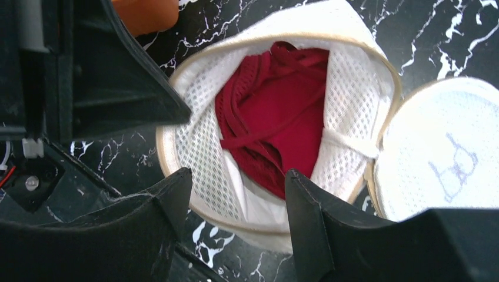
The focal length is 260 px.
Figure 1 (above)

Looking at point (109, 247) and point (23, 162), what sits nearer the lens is point (109, 247).
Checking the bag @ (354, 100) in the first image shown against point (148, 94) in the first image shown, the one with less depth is point (148, 94) in the first image shown.
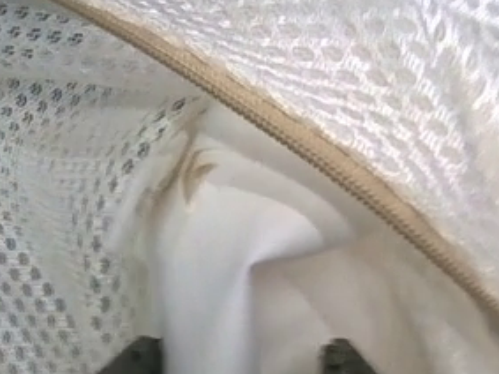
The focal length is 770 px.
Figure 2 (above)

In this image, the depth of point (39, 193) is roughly 198 mm.
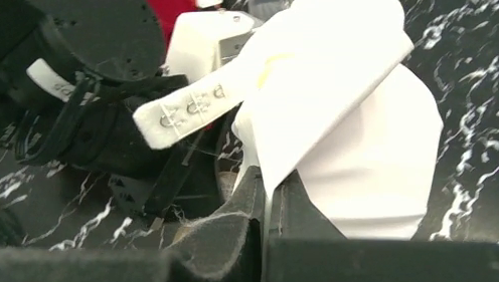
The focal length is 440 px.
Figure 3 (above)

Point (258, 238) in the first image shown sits 169 mm from the camera.
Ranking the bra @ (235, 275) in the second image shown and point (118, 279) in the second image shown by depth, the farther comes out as point (118, 279) in the second image shown.
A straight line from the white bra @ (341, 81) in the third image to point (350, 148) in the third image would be 25 mm long.
